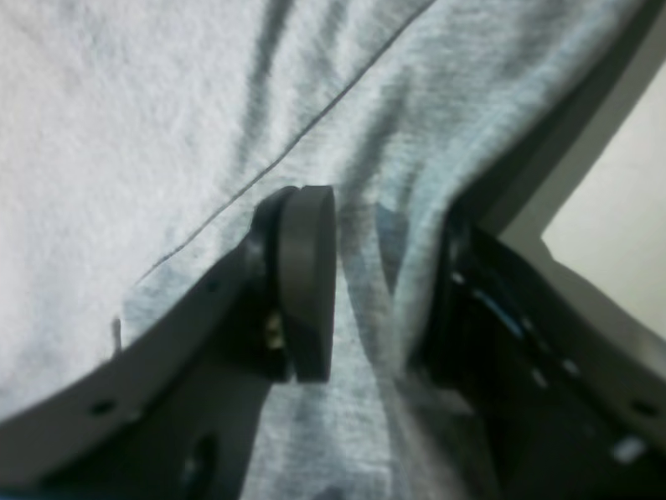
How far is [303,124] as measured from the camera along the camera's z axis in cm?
13.3

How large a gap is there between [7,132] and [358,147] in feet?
0.732

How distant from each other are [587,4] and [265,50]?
92 mm

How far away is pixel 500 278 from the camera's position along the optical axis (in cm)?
7.7

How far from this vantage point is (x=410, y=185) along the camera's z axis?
0.338 ft

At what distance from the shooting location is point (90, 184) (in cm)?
21.3

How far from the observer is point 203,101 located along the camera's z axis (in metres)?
0.161

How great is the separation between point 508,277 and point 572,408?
26mm

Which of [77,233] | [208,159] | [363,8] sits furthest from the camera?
[77,233]

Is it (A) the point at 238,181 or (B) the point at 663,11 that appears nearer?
(B) the point at 663,11

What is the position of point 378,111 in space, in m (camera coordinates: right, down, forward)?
(0.010, -0.031, 0.103)

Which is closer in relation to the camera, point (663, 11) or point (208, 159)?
point (663, 11)

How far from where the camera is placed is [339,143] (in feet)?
0.363

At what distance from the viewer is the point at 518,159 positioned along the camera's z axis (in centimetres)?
8.9

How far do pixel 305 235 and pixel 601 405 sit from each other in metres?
0.056

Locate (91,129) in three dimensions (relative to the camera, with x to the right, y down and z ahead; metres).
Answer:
(-0.099, -0.050, 0.207)

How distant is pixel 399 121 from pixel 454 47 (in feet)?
0.064

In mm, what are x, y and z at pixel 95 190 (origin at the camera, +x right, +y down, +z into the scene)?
(-99, -25, 211)

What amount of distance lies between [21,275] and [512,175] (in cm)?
26.0

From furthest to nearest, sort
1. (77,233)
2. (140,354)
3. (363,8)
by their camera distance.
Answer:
1. (77,233)
2. (363,8)
3. (140,354)

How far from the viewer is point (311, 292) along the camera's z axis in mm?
87

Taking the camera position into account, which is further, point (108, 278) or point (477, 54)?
point (108, 278)

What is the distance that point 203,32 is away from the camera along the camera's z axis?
0.516 ft
